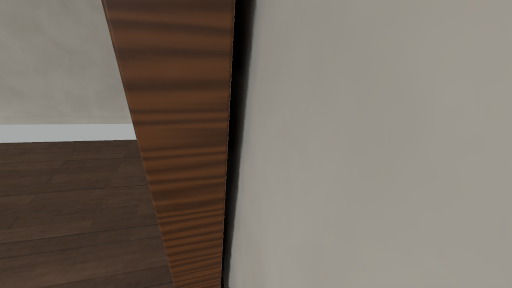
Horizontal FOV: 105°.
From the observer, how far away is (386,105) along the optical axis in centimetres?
13.3

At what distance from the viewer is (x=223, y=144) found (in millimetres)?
557

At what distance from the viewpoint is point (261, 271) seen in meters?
0.454

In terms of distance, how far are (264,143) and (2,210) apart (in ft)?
8.978

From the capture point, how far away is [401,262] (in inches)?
5.00

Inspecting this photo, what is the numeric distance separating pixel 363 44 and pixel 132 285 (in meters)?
1.955

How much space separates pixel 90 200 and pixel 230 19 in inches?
93.65

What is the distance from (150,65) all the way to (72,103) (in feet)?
11.316

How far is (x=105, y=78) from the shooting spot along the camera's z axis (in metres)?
2.757

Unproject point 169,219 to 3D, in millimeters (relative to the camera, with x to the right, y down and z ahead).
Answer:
(-297, 259, 682)

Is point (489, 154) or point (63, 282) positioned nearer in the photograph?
point (489, 154)

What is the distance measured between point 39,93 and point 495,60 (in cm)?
403.5

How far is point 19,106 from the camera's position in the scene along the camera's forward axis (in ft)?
8.885

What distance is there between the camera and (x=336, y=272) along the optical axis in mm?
191

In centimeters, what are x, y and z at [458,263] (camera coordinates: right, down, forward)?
(10.0, 5.9, 9.8)

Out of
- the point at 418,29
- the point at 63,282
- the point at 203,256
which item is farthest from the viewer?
the point at 63,282

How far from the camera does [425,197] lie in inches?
4.40

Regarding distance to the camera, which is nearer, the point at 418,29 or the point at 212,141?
the point at 418,29

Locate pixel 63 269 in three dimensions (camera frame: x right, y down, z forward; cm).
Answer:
(-142.4, 92.8, 146.7)

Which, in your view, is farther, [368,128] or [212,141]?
[212,141]

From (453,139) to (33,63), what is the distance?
3.874 meters

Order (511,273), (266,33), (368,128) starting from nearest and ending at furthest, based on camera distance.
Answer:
(511,273) → (368,128) → (266,33)

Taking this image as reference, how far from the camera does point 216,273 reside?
3.240 feet
